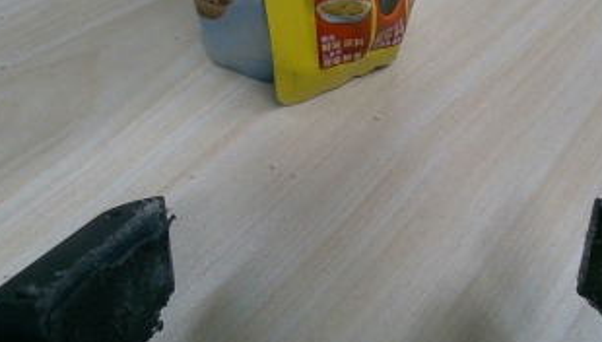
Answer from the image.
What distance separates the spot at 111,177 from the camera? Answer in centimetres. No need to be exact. roughly 13 centimetres
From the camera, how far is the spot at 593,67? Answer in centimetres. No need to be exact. roughly 15 centimetres
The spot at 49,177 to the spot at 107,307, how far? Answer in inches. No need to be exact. roughly 3 inches
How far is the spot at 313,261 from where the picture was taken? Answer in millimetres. roughly 116 millimetres
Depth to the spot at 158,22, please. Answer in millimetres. roughly 165 millimetres
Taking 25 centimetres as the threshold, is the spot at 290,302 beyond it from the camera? no
